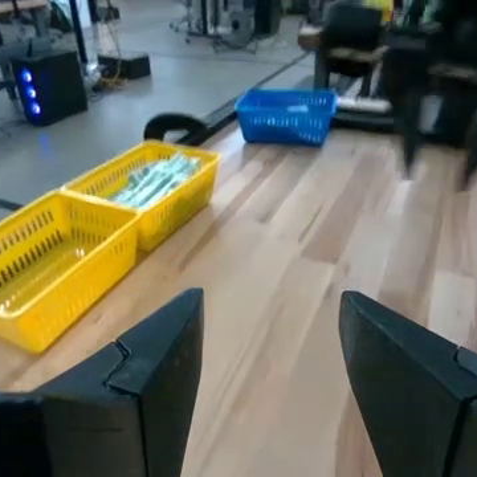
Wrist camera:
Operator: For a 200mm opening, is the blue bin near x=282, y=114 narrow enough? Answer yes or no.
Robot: Yes.
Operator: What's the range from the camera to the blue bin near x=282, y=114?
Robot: I'd say 655mm.
